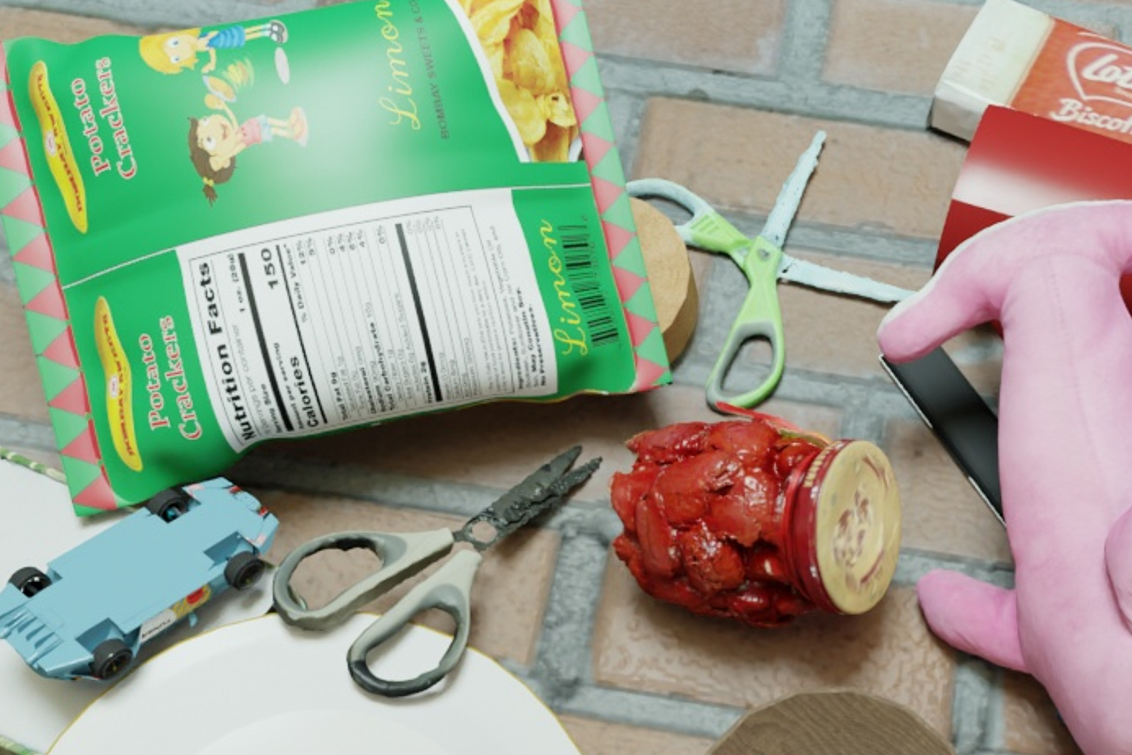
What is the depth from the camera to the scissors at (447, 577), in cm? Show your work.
Edges: (272, 585), (598, 469)
Real size parallel to the image plane ≈ 14.5 cm
Apparent size = √((598 - 272)² + (585 - 469)²) = 346 px
Focal length ≈ 1500 px
Distance from the camera = focal length × real size / apparent size = 1500 × 14.5 / 346 = 62.9 cm
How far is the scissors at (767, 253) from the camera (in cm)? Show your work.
Edges: (658, 177), (746, 408)
Real size parallel to the image plane ≈ 12.0 cm
Apparent size = √((746 - 658)² + (408 - 177)²) = 247 px
Distance from the camera = focal length × real size / apparent size = 1500 × 12.0 / 247 = 72.9 cm
